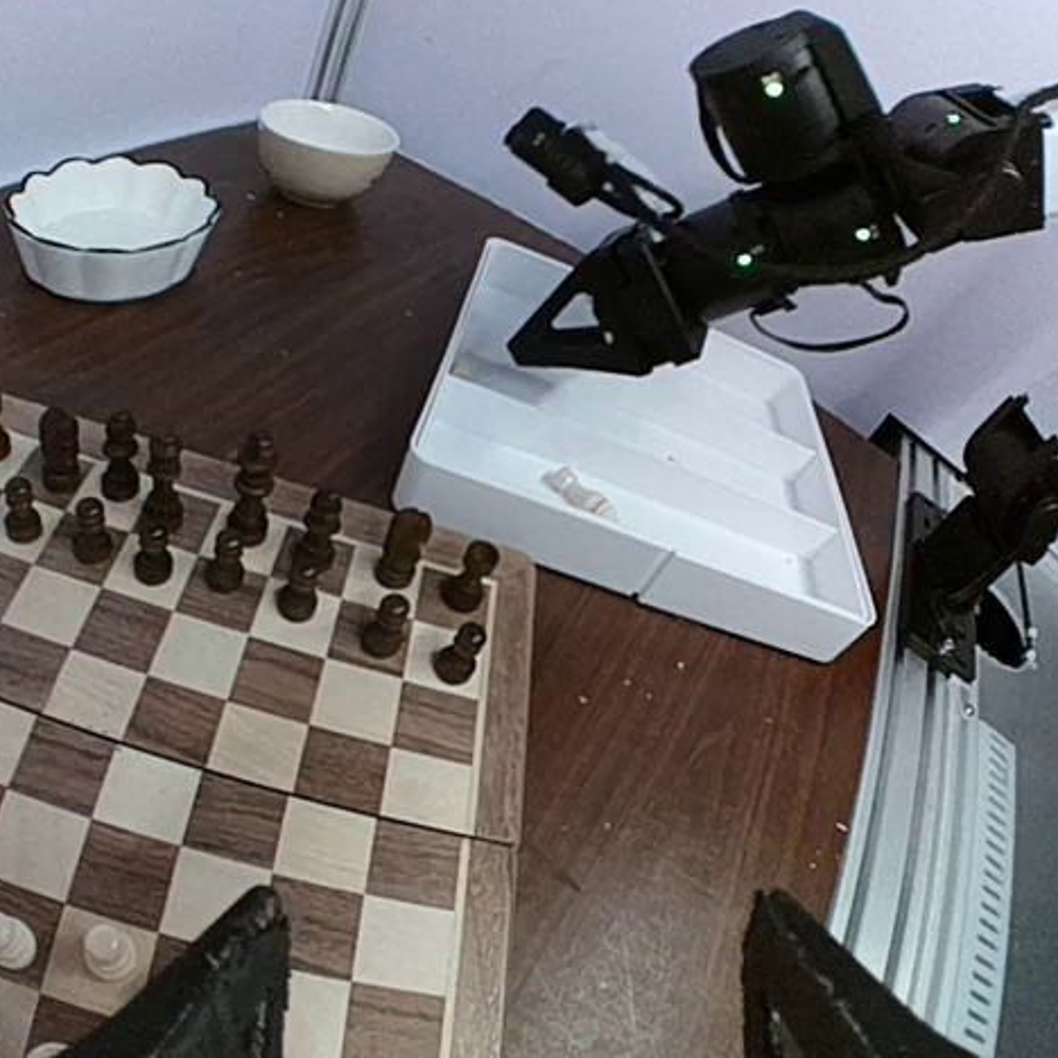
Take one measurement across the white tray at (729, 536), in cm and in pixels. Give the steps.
Physical span ≈ 26.9 cm
Opposite edges: (442, 370), (848, 529)
Span in pixels = √((848 - 442)² + (529 - 370)²) = 436 px
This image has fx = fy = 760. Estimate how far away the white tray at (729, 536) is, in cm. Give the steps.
Depth = focal length · physical span / span in pixels = 760 · 26.9 / 436 = 46.9 cm
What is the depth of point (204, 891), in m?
0.21
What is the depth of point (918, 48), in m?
0.49
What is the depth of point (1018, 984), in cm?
30.2
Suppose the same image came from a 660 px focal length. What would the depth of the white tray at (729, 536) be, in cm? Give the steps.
Depth = focal length · physical span / span in pixels = 660 · 26.9 / 436 = 40.7 cm
